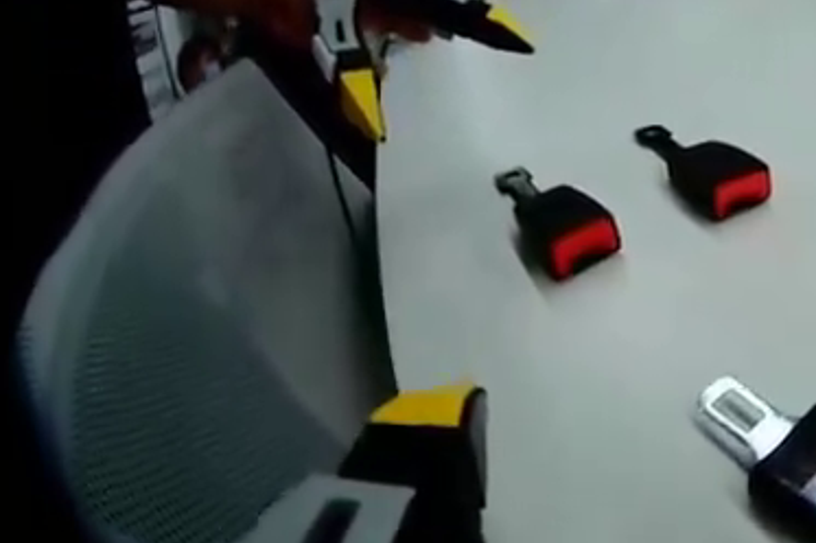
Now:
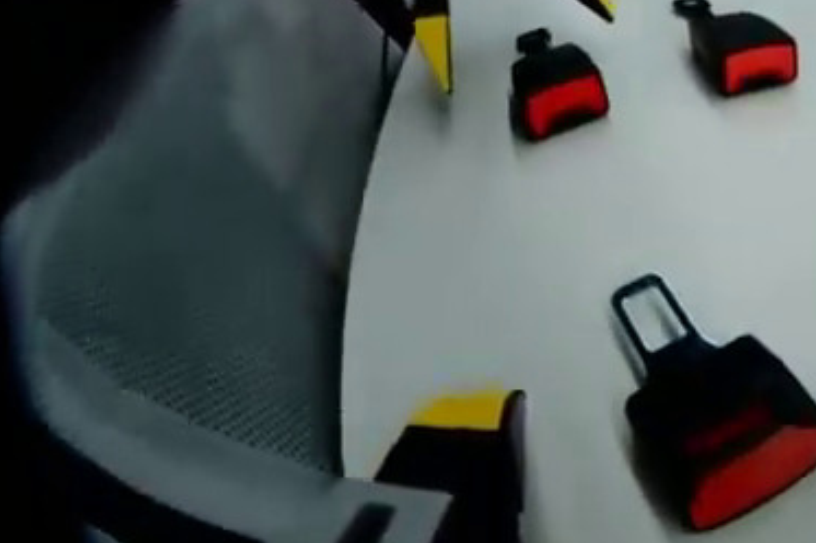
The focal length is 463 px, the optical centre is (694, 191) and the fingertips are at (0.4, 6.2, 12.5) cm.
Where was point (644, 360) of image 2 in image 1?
[744, 444]
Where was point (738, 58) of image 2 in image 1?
[723, 187]
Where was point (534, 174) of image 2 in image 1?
[570, 312]
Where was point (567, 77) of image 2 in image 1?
[580, 222]
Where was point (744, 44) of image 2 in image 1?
[725, 174]
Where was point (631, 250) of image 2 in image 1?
[685, 360]
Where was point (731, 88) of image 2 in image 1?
[720, 214]
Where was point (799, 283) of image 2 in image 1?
out of view
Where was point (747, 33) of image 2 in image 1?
[721, 162]
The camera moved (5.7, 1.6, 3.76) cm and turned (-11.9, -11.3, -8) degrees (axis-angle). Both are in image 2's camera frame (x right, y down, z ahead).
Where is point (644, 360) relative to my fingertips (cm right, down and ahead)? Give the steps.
Same point in image 1: (744, 444)
Lens distortion: large, but it has little effect on this depth
Without the rotation = (744, 444) rotated by (11.9, 11.3, 8) degrees = (803, 347)
Disparity in x = 803 - 644 = 159 px
Pixels from centre = 803 - 694 = 109 px
Depth = (focal length * move right - pixels from centre * move ahead) / disparity = (463 * 5.7 - 109 * 3.76) / 159 = (2639.1 - 409.84) / 159 = 2229.26 / 159 = 14.0 cm
Right of the camera ~ -1.6 cm
Down from the camera ~ 5.4 cm
From the fingertips = (right, down, depth) - fingertips = (-1.6, 5.4, 14.0) - (0.4, 6.2, 12.5) = (-2.0, -0.8, 1.5) cm
Between the fingers? maybe
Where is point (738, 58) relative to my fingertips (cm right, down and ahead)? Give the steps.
Same point in image 1: (723, 187)
Lens distortion: small
Without the rotation = (723, 187) rotated by (11.9, 11.3, 8) degrees = (826, 98)
Disparity in x = 826 - 738 = 88 px
Pixels from centre = 826 - 694 = 132 px
Depth = (focal length * move right - pixels from centre * move ahead) / disparity = (463 * 5.7 - 132 * 3.76) / 88 = (2639.1 - 496.32) / 88 = 2142.78 / 88 = 24.3 cm
Right of the camera ~ 2.4 cm
Down from the camera ~ -7.2 cm
From the fingertips = (right, down, depth) - fingertips = (2.4, -7.2, 24.3) - (0.4, 6.2, 12.5) = (2.0, -13.4, 11.8) cm
Between the fingers? no
